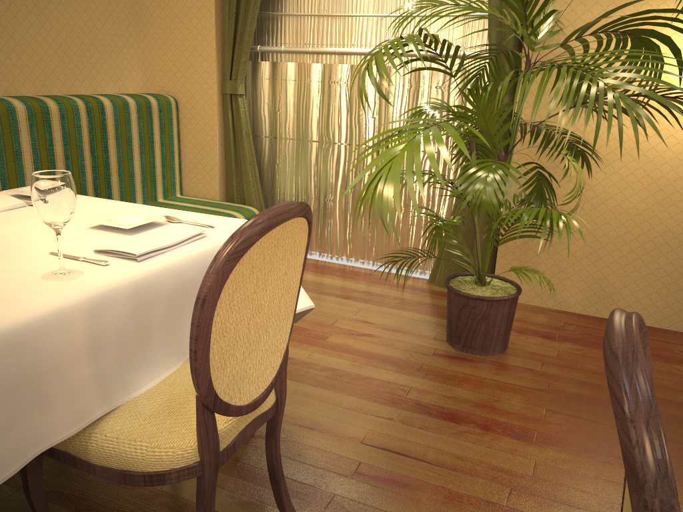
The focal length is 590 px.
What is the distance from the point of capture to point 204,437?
1.21 meters

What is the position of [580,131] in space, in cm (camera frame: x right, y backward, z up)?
(121, -300, 63)

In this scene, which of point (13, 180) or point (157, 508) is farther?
point (13, 180)

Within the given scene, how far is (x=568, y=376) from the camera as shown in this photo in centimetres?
254

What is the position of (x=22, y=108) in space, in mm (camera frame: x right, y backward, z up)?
(-1558, -2887, 721)

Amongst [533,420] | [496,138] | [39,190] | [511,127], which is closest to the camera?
[39,190]

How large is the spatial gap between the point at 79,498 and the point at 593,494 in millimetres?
1540

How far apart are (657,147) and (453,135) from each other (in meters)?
1.44

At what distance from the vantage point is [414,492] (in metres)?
1.80

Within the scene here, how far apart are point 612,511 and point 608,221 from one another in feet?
5.58

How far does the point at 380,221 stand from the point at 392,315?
0.84 m

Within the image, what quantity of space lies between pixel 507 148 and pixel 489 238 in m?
0.91

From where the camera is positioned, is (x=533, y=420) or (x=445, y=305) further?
(x=445, y=305)

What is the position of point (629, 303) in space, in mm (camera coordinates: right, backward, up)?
(1516, -3115, -248)

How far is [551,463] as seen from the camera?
77.1 inches

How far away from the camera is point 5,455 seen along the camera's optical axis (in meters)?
1.06

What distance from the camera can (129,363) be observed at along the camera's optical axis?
4.34 feet

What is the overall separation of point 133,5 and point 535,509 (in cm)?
353

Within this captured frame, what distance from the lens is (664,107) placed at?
85.5 inches

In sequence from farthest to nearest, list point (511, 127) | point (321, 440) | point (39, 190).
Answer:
point (511, 127), point (321, 440), point (39, 190)

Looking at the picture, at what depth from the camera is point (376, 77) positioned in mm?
3552

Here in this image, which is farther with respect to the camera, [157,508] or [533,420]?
[533,420]

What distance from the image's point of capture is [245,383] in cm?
128
